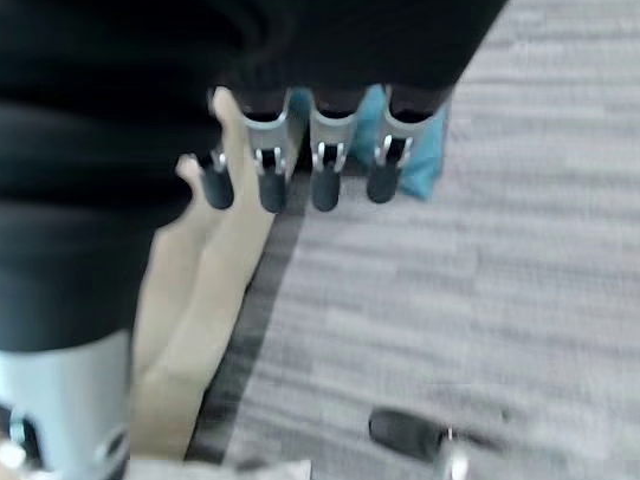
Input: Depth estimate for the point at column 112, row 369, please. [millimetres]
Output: approx. 61 mm
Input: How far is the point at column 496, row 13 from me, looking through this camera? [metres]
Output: approx. 0.077 m
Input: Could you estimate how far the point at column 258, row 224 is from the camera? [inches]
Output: approx. 25.8 in
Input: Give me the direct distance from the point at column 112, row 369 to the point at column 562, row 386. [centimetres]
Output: approx. 61.6 cm
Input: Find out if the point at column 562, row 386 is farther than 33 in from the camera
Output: no
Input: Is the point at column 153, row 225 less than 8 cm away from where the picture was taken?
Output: yes
